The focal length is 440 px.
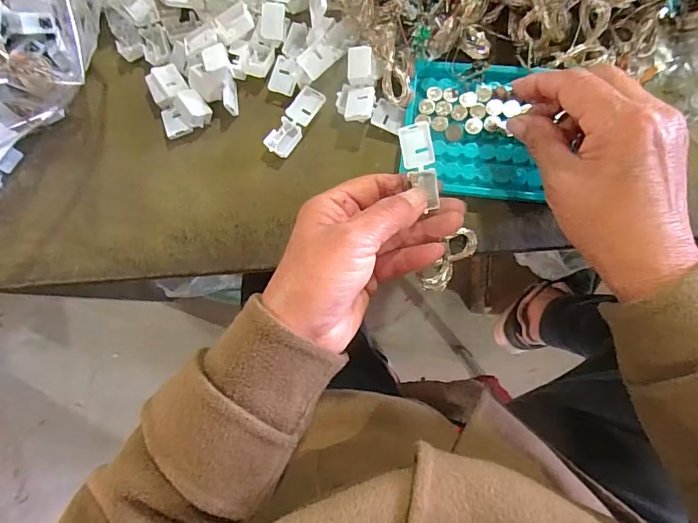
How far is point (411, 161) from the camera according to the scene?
0.28 meters

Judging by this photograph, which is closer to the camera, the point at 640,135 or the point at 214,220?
the point at 640,135

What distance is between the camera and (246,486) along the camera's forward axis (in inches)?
9.35

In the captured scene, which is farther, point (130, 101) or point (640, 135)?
point (130, 101)

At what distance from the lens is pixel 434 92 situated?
1.015ft

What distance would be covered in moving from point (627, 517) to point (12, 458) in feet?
3.92

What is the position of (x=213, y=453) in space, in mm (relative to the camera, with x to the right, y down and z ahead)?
(-70, 99, 225)

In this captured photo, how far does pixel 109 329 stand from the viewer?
100.9 cm

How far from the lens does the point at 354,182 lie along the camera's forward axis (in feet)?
0.91

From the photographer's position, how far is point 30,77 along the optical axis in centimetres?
29.8

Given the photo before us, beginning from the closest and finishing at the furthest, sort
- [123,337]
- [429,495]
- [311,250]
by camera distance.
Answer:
[429,495], [311,250], [123,337]

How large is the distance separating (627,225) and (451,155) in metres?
0.12

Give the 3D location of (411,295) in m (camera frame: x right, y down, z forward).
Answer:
(0.143, 0.077, 0.991)

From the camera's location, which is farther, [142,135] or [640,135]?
[142,135]

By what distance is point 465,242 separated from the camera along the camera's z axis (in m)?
0.31

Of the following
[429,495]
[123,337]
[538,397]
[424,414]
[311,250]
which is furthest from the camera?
[123,337]

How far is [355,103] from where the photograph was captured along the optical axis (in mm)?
309

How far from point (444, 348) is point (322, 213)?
30.69 inches

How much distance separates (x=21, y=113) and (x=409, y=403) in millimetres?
367

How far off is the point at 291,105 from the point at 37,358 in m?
1.06

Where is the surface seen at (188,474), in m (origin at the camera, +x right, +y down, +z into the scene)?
(-0.082, 0.109, 0.224)

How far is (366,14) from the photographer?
312mm

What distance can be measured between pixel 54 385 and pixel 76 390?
0.190ft
